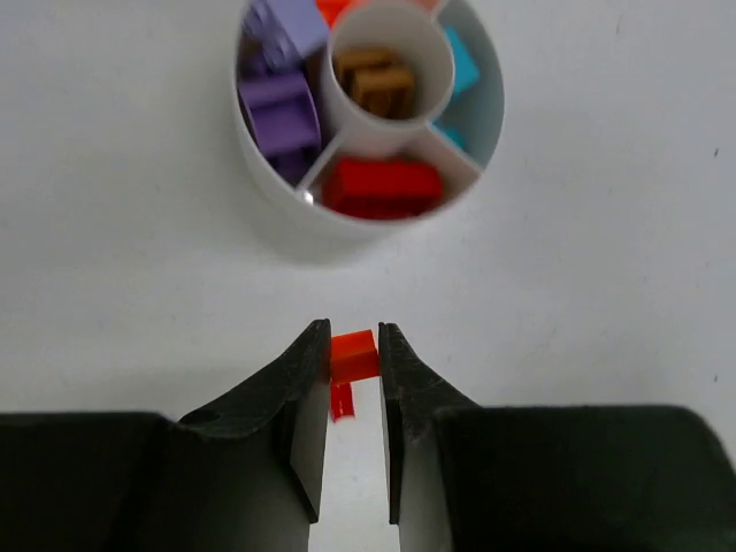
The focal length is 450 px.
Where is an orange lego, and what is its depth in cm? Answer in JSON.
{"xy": [353, 357], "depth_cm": 13.0}
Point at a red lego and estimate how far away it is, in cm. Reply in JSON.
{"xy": [363, 189], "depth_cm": 24.5}
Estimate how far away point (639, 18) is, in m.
0.394
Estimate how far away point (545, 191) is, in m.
0.366
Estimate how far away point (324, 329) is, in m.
0.133
